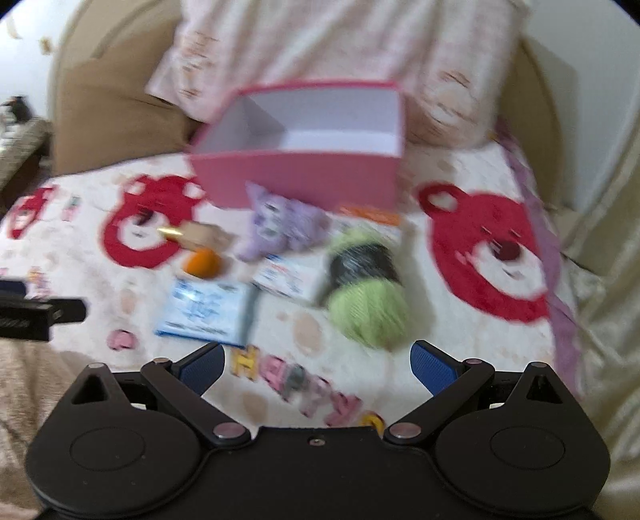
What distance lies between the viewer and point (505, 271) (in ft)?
1.043

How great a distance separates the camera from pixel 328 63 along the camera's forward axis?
0.423 meters

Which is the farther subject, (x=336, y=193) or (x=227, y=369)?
(x=336, y=193)

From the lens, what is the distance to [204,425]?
58mm

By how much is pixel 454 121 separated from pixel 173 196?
51.6cm

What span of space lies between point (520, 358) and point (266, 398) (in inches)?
10.67

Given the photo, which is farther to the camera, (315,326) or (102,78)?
(102,78)

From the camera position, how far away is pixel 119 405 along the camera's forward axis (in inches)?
2.30

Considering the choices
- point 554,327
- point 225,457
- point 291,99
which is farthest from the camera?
point 291,99

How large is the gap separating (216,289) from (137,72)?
0.565 m

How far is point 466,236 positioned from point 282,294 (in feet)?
0.805

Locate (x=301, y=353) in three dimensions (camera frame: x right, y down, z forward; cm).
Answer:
(-1.5, 7.0, 28.8)

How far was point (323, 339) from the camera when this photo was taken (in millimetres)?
296

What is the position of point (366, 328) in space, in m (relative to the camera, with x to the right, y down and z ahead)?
(0.042, 0.039, 0.251)

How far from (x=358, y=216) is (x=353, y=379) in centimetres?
19.9

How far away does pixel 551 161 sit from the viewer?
0.567 meters

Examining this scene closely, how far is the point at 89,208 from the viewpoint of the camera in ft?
1.542

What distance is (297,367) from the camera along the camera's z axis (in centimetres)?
28.0

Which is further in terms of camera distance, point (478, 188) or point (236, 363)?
point (478, 188)

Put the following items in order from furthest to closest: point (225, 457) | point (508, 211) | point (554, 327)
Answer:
point (508, 211), point (554, 327), point (225, 457)

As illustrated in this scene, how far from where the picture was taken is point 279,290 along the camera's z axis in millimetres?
323

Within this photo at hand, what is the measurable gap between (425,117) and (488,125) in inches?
5.05

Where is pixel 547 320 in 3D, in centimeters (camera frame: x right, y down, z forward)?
(27.6, 4.5, 27.6)
